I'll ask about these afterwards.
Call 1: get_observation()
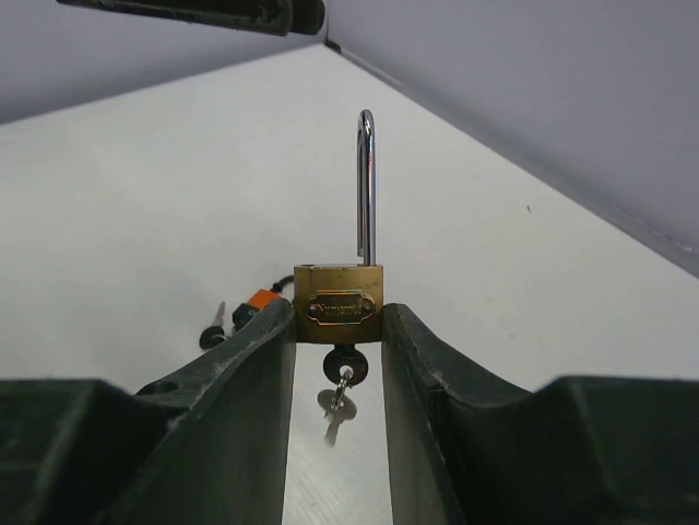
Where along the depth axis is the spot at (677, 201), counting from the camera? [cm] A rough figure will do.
53 cm
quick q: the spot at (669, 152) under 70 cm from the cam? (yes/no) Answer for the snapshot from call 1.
Yes
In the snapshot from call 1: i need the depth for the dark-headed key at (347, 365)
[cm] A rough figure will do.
15 cm
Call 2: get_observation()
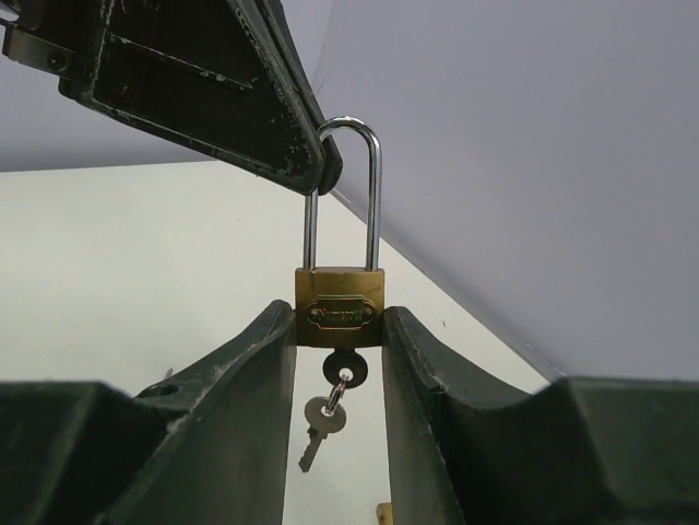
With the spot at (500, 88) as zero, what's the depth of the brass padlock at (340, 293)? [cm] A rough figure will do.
-51 cm
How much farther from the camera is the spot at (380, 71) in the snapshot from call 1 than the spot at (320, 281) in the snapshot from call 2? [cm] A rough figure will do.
64 cm
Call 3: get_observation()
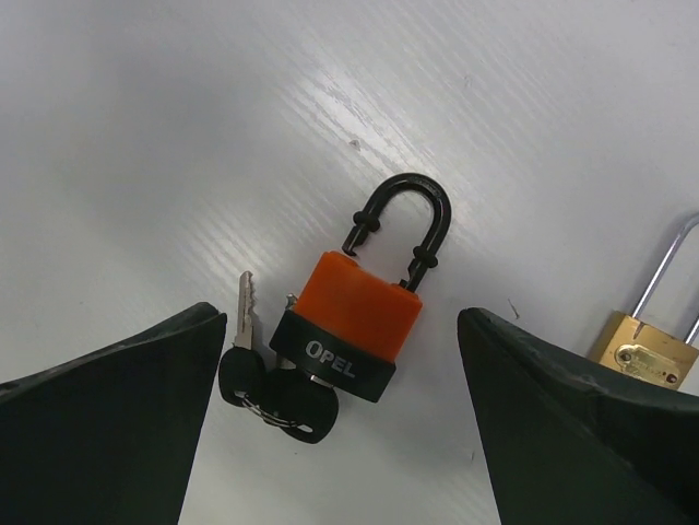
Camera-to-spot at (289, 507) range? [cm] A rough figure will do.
19 cm
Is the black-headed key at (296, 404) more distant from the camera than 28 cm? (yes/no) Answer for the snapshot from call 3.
No
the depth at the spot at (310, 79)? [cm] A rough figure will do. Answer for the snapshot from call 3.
17 cm
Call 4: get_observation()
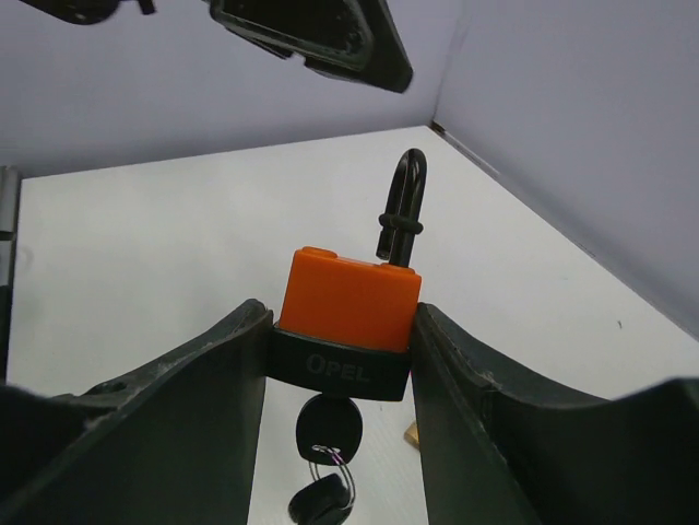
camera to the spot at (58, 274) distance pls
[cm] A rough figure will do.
48 cm
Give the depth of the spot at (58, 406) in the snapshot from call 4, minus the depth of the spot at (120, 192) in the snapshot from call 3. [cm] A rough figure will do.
-14 cm
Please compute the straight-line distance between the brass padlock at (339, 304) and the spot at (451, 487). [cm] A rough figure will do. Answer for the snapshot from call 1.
8 cm
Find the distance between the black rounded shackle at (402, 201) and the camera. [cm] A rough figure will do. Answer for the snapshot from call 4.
14 cm
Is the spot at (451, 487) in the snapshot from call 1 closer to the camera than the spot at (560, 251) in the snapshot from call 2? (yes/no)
Yes
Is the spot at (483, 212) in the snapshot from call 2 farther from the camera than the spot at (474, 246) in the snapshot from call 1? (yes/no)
Yes
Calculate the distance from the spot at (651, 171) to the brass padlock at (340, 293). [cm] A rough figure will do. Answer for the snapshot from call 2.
57 cm
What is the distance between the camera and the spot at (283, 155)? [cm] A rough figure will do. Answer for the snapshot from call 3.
17 cm
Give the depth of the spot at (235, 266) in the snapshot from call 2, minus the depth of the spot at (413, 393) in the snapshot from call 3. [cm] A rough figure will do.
44 cm
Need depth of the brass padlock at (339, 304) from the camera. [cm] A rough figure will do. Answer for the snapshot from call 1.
14 cm
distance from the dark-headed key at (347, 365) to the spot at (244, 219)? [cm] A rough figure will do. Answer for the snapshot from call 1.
38 cm
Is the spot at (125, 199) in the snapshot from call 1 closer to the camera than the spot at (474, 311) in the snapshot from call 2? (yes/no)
Yes
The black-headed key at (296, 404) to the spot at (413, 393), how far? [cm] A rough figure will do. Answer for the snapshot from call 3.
5 cm
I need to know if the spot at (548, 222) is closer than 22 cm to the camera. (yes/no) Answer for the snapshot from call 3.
Yes
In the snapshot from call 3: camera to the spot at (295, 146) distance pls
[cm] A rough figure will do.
17 cm
